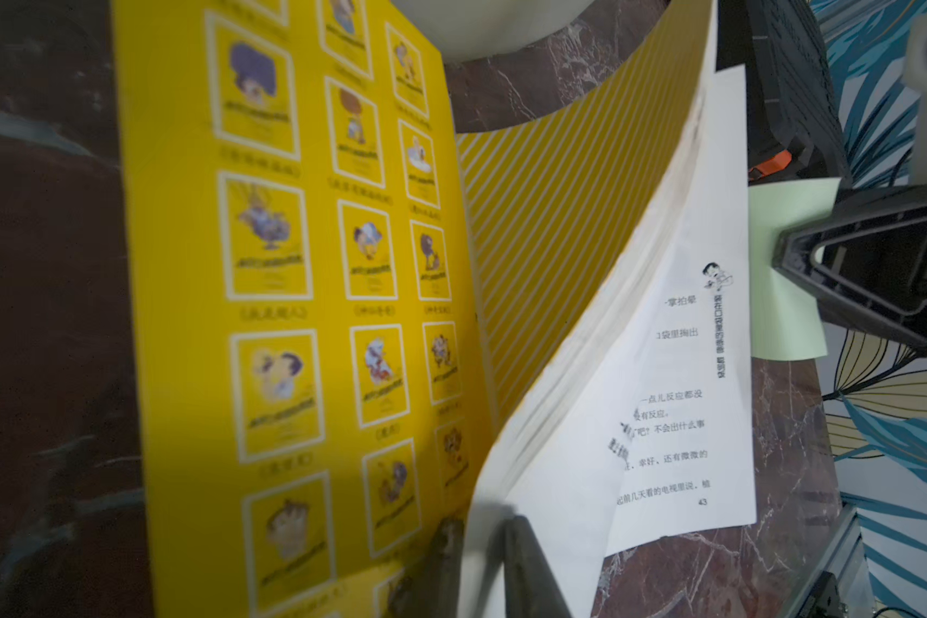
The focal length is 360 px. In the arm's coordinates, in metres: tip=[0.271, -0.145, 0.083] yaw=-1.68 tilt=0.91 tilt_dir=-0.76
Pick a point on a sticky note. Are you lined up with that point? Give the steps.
Sticky note: at (790, 304)
Spot straight below the gripper: (481, 530)
Offset right in the image ≈ 0.149 m
Offset up in the image ≈ 0.072 m
Image right, in the arm's axes = (cos(yaw), sin(yaw)) = (cos(-1.68), sin(-1.68)) = (-0.109, -0.994)
Image up, in the arm's axes = (-sin(yaw), cos(yaw)) = (0.994, -0.109)
Move = offset right × image right + offset up × image up = 0.149 × (-0.109, -0.994) + 0.072 × (0.994, -0.109) = (0.055, -0.156) m
New position = tip + move = (0.271, -0.145) + (0.055, -0.156) = (0.326, -0.301) m
Length of the move = √(0.055² + (-0.156)²) = 0.165 m
Lined up (within 0.02 m)? 0.165 ≥ 0.02, so no
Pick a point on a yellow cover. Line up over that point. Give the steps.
Yellow cover: at (299, 282)
Spot straight below the gripper: (481, 530)
Offset right in the image ≈ -0.050 m
Offset up in the image ≈ 0.052 m
Image right, in the arm's axes = (cos(yaw), sin(yaw)) = (cos(-1.68), sin(-1.68)) = (-0.109, -0.994)
Image up, in the arm's axes = (-sin(yaw), cos(yaw)) = (0.994, -0.109)
Move = offset right × image right + offset up × image up = -0.050 × (-0.109, -0.994) + 0.052 × (0.994, -0.109) = (0.057, 0.044) m
New position = tip + move = (0.271, -0.145) + (0.057, 0.044) = (0.328, -0.101) m
Length of the move = √(0.057² + 0.044²) = 0.072 m
Lined up already (within 0.02 m)? 0.072 ≥ 0.02, so no
